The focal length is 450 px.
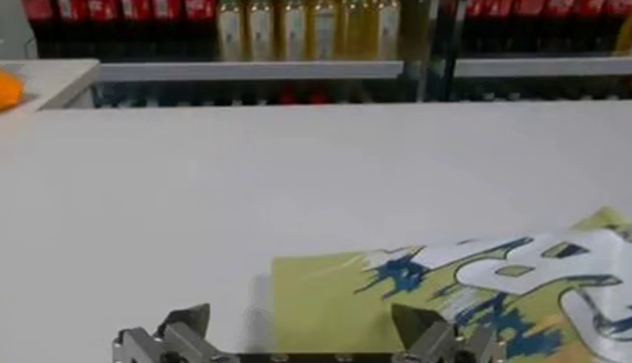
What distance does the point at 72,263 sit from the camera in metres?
0.29

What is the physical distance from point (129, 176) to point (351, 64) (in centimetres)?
75.9

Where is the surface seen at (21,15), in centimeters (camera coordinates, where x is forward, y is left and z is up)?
(99.4, 68.7, 38.7)

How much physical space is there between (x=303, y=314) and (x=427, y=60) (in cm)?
87.4

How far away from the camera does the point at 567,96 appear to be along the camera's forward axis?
136.5 cm

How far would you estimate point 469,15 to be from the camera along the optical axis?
1083 millimetres

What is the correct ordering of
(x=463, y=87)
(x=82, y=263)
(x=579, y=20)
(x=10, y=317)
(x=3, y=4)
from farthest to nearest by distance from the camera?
(x=463, y=87) > (x=579, y=20) > (x=3, y=4) > (x=82, y=263) > (x=10, y=317)

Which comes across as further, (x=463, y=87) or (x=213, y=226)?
(x=463, y=87)

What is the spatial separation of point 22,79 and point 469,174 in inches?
26.98

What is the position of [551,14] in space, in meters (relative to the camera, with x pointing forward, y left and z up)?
(1.110, -0.544, 0.388)

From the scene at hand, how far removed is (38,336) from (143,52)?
0.92 meters

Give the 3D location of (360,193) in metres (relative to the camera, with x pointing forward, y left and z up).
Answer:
(0.398, -0.037, -0.011)

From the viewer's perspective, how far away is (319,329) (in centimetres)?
23.6

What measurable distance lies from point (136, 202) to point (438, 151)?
1.000 ft

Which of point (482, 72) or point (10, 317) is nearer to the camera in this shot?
point (10, 317)

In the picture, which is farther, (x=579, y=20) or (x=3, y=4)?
(x=579, y=20)

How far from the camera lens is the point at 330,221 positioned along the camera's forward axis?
1.171 ft

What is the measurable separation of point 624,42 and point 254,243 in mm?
1219

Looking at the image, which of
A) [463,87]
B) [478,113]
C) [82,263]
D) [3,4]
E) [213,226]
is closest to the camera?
[82,263]

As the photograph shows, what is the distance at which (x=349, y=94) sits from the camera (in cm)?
130.8

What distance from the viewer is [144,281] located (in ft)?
0.93

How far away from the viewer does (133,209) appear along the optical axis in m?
0.36

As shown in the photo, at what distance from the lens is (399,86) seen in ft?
3.75
